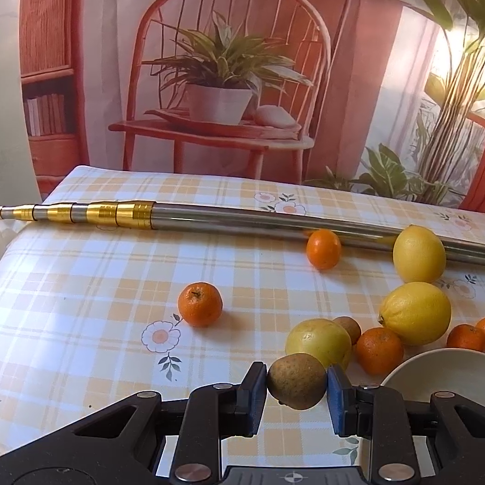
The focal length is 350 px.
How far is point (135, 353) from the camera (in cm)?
24.1
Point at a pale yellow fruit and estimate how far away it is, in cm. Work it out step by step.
Position in the image: (317, 341)
Opposite edges: (291, 330), (352, 353)
Size in pixels = sqrt((352 - 291)**2 + (353 - 330)**2) = 65 px
Physical size ~ 4.6 cm
Depth = focal length * physical size / size in pixels = 350 * 4.6 / 65 = 24.8 cm
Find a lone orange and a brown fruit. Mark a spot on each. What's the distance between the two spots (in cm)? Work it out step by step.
Lone orange: pixel (200, 303), depth ~ 25.5 cm
Brown fruit: pixel (297, 380), depth ~ 13.8 cm
Difference across the image ~ 7.7 cm
Depth difference = 25.5 - 13.8 = 11.7 cm
Distance = sqrt(difference across the image**2 + depth difference**2) = sqrt(7.7**2 + 11.7**2) = 14.0 cm
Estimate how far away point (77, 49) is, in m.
0.496
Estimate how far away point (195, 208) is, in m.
0.341
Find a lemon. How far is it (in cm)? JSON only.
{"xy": [415, 312], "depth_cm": 26.0}
